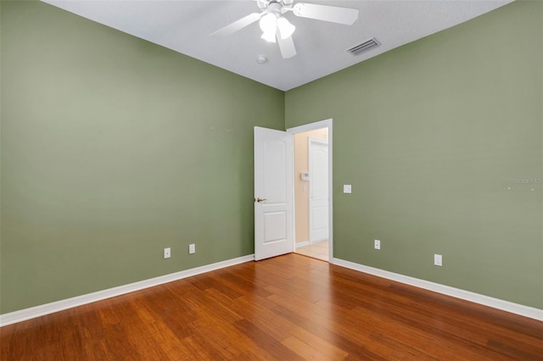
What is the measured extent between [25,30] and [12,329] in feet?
8.72

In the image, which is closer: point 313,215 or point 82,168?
point 82,168

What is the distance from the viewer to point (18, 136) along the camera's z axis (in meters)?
2.25

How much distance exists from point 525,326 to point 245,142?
3673 millimetres

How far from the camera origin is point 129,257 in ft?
9.30

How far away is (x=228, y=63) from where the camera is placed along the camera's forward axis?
3561 millimetres

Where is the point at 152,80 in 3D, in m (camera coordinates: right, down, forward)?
(-1.46, -1.23, 3.05)

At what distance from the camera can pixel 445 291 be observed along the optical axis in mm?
2717

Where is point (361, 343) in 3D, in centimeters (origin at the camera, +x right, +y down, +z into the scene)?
(68, 124, 189)

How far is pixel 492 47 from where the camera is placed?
2471 mm

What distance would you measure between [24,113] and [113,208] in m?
1.16

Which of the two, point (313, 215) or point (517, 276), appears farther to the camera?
point (313, 215)

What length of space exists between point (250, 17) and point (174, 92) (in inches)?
65.9

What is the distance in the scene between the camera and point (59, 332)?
2.07 metres

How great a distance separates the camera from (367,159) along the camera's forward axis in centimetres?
345

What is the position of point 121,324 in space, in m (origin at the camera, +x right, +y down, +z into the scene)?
(-1.31, 1.26, 2.18)

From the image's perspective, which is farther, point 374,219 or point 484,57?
point 374,219

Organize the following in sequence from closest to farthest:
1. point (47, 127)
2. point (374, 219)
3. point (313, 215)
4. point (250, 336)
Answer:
point (250, 336)
point (47, 127)
point (374, 219)
point (313, 215)

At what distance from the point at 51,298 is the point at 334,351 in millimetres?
2633

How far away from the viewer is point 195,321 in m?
2.22

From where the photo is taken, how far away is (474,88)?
257cm

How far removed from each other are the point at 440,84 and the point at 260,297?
3.10m

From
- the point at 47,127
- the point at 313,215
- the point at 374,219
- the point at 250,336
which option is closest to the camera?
the point at 250,336
